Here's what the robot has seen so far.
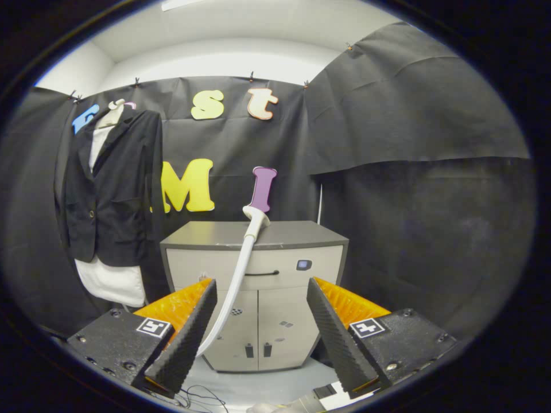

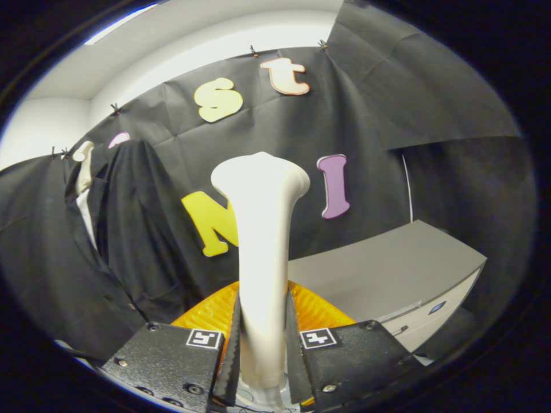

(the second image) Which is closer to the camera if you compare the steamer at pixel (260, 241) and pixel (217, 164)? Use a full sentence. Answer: From the camera's viewpoint, the closer of the steamer at pixel (260, 241) and pixel (217, 164) is the steamer at pixel (260, 241).
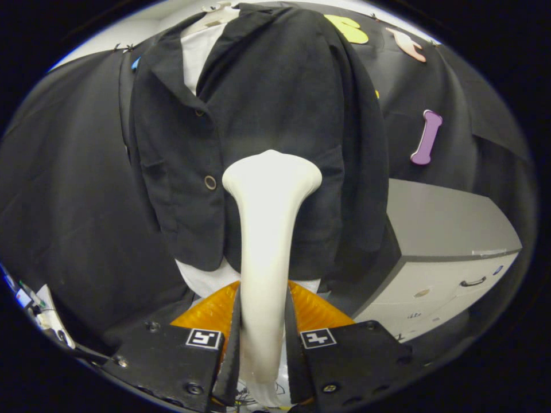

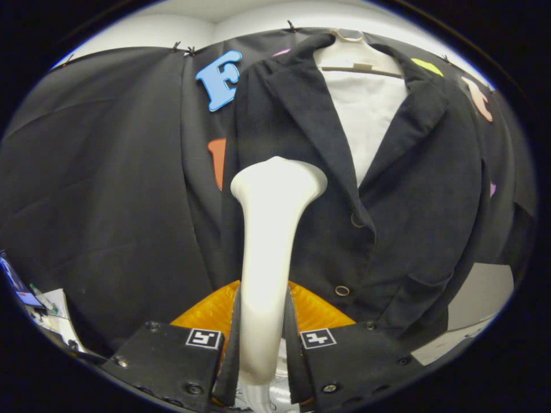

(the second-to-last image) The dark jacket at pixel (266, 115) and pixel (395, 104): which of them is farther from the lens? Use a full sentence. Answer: As for the dark jacket at pixel (266, 115) and pixel (395, 104), the farther away is pixel (395, 104).
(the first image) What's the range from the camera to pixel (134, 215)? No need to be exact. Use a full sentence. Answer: The range from the camera to pixel (134, 215) is 45 cm.
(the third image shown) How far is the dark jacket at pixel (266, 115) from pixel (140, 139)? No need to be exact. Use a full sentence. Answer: The distance separating the dark jacket at pixel (266, 115) and pixel (140, 139) is roughly 26 cm.
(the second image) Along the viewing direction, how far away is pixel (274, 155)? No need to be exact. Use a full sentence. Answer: The depth at pixel (274, 155) is 70 cm.
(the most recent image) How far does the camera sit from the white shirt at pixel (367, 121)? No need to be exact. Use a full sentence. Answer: The depth at the white shirt at pixel (367, 121) is 19 cm.
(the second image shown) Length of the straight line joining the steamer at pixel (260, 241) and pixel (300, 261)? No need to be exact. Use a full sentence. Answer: A string stretched from the steamer at pixel (260, 241) to pixel (300, 261) would measure 36 cm.
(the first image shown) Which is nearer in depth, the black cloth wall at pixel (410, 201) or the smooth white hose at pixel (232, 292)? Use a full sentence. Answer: From the camera's viewpoint, the closer of the black cloth wall at pixel (410, 201) and the smooth white hose at pixel (232, 292) is the smooth white hose.
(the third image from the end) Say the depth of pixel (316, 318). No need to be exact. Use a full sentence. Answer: Seen from the camera, pixel (316, 318) lies at a depth of 8 cm.
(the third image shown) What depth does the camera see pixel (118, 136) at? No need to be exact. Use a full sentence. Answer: The estimated depth of pixel (118, 136) from the camera is 59 cm.
